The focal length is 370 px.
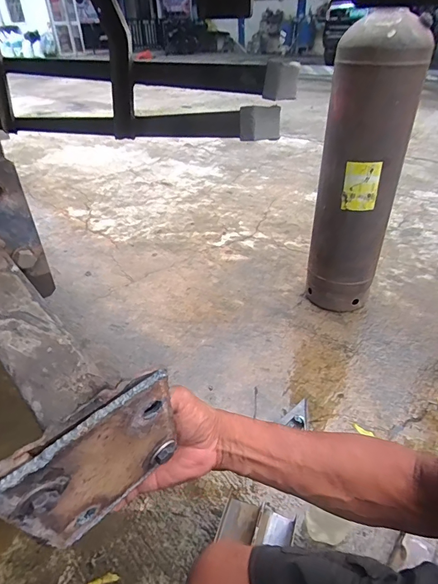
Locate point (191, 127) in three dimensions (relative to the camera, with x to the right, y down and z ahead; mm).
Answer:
(-58, -355, 833)

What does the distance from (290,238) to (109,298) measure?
35.19 inches

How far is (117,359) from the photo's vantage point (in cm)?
122.1

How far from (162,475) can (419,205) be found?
6.691ft

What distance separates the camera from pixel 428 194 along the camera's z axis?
206.2 centimetres

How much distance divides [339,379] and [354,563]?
0.653 metres

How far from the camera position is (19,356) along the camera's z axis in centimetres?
26.6

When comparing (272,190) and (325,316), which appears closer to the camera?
(325,316)

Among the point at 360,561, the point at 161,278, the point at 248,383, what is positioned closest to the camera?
the point at 360,561

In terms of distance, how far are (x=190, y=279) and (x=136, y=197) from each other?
97.6cm

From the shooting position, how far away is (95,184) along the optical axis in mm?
2533

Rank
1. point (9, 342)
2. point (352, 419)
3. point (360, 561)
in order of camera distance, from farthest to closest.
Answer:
point (352, 419) → point (360, 561) → point (9, 342)

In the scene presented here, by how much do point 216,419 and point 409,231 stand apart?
1.711m

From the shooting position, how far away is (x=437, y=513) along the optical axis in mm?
349

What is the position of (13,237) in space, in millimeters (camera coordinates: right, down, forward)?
(-207, -54, 386)

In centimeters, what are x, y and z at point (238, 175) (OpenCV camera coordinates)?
(13.6, -78.8, 257.9)

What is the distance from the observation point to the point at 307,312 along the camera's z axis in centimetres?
137.0

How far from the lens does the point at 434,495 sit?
0.347 metres

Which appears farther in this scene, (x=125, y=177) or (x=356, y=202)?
(x=125, y=177)

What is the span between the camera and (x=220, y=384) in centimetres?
111.1

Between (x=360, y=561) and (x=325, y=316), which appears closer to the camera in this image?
(x=360, y=561)

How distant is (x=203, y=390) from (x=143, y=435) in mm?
828

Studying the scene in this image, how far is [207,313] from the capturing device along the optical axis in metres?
1.404
